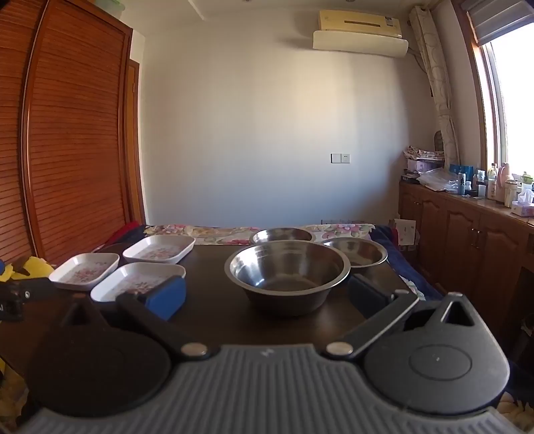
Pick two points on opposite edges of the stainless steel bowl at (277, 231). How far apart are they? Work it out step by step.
Real size ≈ 12.6 cm
Edges: (250, 237), (311, 233)
Size in the image = sqrt((311 - 250)^2 + (237 - 233)^2) = 61 px
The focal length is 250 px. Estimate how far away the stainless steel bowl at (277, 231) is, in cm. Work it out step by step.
Distance from the camera = focal length * real size / size in the image = 250 * 12.6 / 61 = 51.6 cm
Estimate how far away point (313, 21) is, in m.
1.798
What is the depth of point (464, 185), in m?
1.222
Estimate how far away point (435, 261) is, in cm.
146.8
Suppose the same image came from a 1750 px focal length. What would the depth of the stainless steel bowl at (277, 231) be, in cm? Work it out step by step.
Distance from the camera = focal length * real size / size in the image = 1750 * 12.6 / 61 = 361.5 cm
